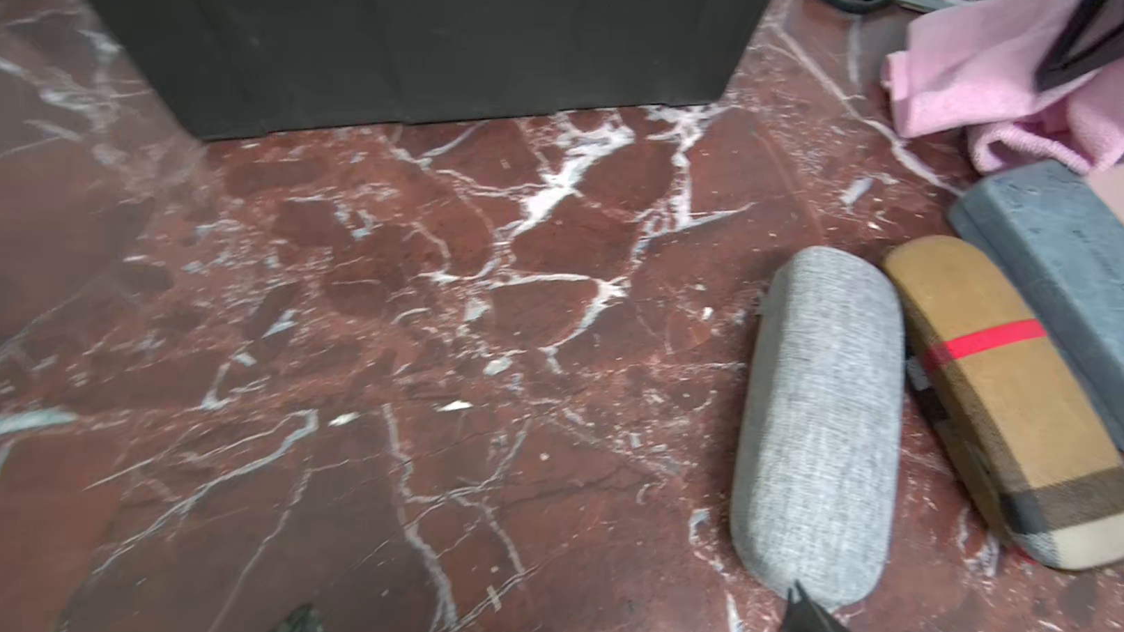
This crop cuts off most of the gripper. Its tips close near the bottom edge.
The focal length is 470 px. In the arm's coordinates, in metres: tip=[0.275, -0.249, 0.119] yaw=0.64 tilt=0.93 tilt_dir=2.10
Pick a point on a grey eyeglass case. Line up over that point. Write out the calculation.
Grey eyeglass case: at (821, 418)
Spot straight below the gripper: (515, 607)
Gap right in the picture ≈ 0.125 m
Gap up in the picture ≈ 0.067 m
Picture right, in the arm's axes = (cos(yaw), sin(yaw)) = (cos(0.64), sin(0.64)) = (0.802, 0.597)
Picture up, in the arm's axes = (-sin(yaw), cos(yaw)) = (-0.597, 0.802)
Move = gap right * picture right + gap up * picture up = 0.125 * (0.802, 0.597) + 0.067 * (-0.597, 0.802) = (0.060, 0.128) m
Goal = tip + move = (0.275, -0.249) + (0.060, 0.128) = (0.335, -0.121) m
Distance to move = sqrt(0.060^2 + 0.128^2) = 0.141 m
Lined up to begin with (within 0.02 m)? 0.141 >= 0.02, so no
